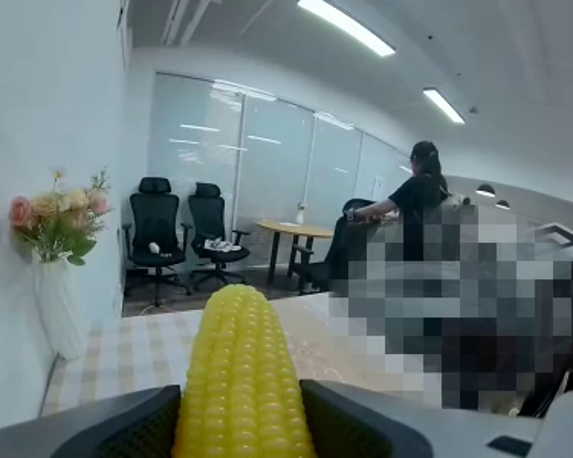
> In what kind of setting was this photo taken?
An indoor office space
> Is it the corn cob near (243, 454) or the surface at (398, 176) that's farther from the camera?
The surface at (398, 176), I'd say.
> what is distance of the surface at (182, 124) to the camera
It's roughly 2.44 m from the lens.
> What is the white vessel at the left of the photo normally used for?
It is normally used for holding and displaying flowers.
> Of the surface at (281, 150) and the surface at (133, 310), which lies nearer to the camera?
The surface at (133, 310) is nearer the lens.
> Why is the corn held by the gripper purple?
The corn held by the gripper is not purple; it is yellow.
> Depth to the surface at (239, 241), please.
Looks like 2.81 m.
